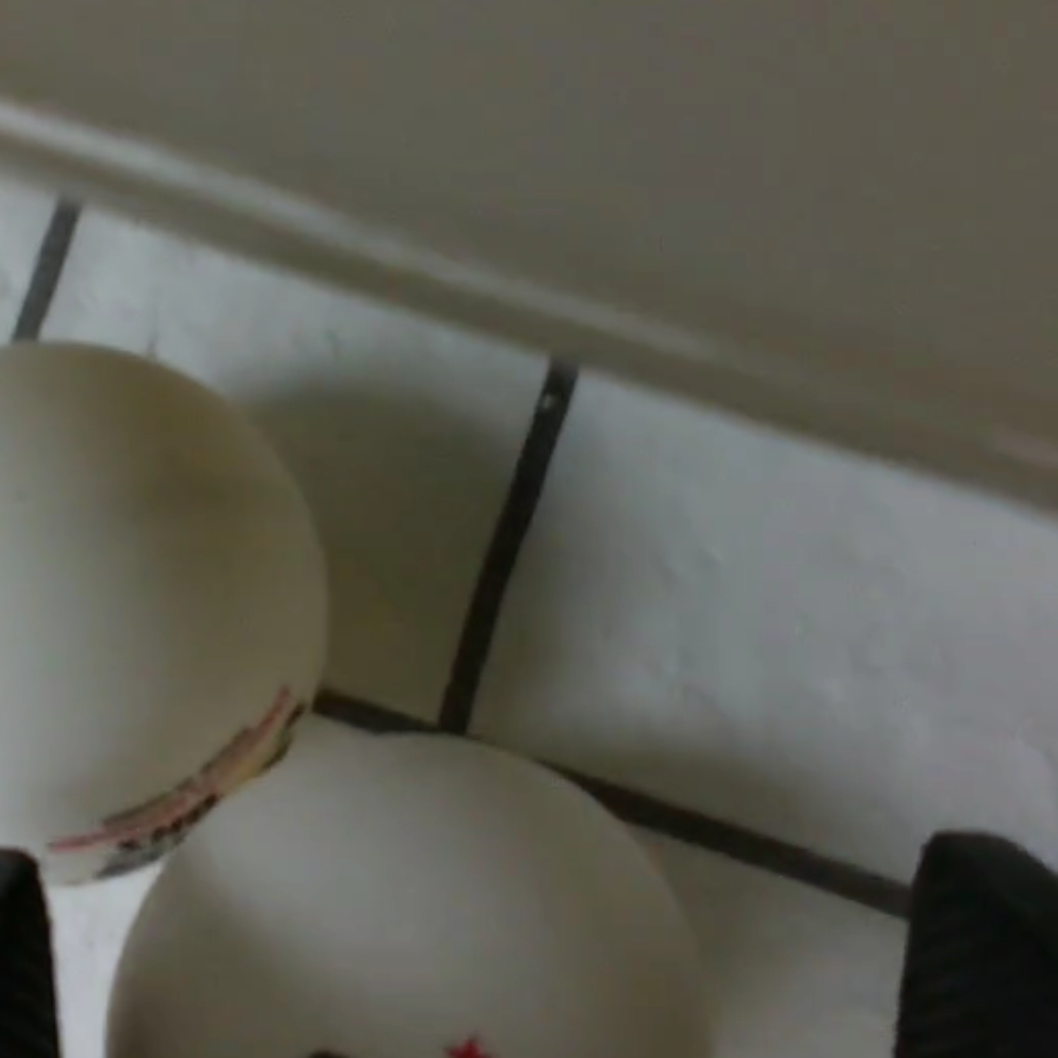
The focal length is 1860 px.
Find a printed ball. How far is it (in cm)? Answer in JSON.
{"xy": [411, 1032], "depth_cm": 10.8}
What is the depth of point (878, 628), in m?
0.140
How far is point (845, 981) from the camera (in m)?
0.137
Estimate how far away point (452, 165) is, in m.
0.061
